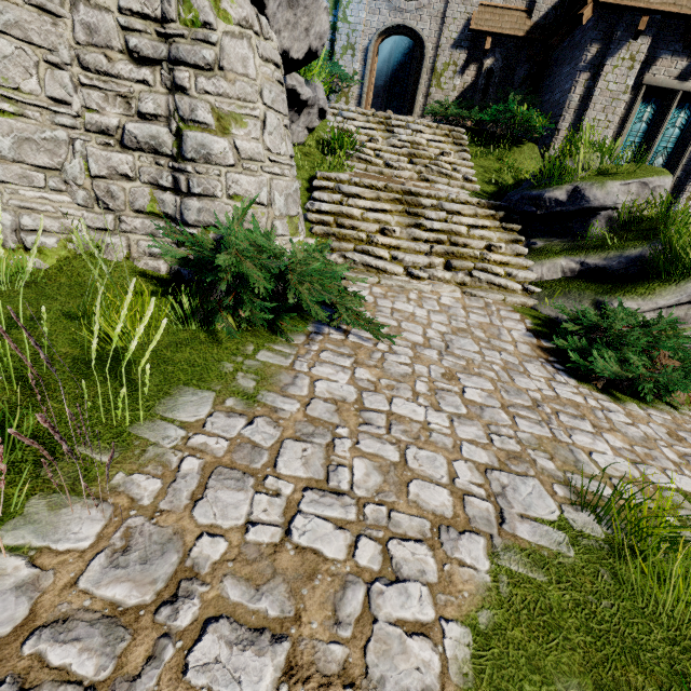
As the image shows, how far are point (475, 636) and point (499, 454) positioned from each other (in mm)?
1584

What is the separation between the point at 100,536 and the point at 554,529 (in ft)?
9.27

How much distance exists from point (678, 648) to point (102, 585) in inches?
118

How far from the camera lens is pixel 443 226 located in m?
7.50

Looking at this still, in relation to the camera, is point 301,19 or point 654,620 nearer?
point 654,620

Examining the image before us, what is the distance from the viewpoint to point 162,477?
211cm

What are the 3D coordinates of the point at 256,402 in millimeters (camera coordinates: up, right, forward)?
(-481, -755, 2930)

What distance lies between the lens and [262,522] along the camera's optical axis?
2.00m

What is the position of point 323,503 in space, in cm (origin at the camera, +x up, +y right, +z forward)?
(-101, -14, 220)

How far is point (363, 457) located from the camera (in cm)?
265

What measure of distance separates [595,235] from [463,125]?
7662mm

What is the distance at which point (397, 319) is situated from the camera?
539cm

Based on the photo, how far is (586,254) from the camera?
7.00 meters

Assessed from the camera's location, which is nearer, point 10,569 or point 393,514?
point 10,569

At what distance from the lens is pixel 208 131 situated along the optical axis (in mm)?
4246

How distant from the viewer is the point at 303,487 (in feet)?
7.48

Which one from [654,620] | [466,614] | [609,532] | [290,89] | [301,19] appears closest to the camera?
[466,614]

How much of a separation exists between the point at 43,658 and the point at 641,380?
6137mm

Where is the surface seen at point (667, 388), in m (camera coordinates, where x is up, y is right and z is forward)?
(-0.57, 4.31, 4.62)

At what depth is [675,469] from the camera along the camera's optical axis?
11.5 ft

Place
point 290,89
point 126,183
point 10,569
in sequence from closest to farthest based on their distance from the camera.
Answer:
point 10,569 → point 126,183 → point 290,89

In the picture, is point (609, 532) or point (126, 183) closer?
point (609, 532)

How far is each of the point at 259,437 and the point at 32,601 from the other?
1.37 metres
